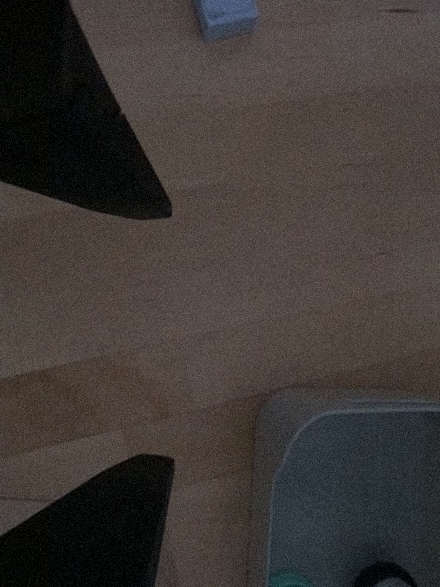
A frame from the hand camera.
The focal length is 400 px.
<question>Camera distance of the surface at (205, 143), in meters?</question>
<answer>Around 0.260 m.</answer>
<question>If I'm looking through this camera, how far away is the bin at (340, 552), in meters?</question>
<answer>Around 0.268 m.</answer>
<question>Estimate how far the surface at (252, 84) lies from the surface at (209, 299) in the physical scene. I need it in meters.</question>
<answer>Around 0.144 m.</answer>
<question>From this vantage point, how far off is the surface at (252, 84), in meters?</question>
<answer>Around 0.265 m.</answer>
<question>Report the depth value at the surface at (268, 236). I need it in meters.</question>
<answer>Around 0.266 m.</answer>
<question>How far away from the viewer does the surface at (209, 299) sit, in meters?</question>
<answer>Around 0.259 m.</answer>
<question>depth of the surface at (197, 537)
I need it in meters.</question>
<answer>Around 0.255 m.</answer>
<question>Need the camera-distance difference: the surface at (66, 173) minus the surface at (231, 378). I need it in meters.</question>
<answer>Around -0.181 m.</answer>
